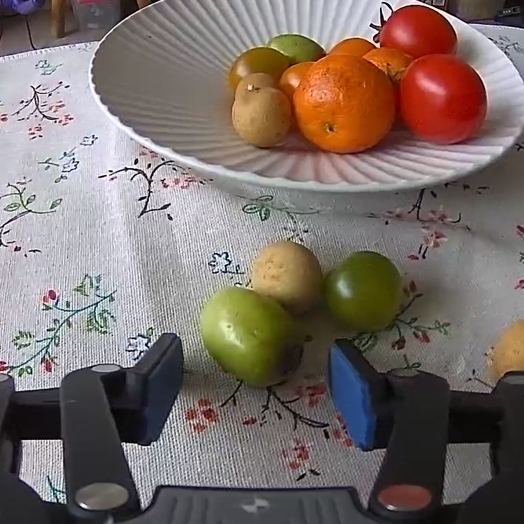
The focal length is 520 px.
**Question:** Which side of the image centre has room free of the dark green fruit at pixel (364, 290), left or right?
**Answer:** left

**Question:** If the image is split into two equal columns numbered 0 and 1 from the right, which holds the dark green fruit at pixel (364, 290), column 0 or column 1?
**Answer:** column 0

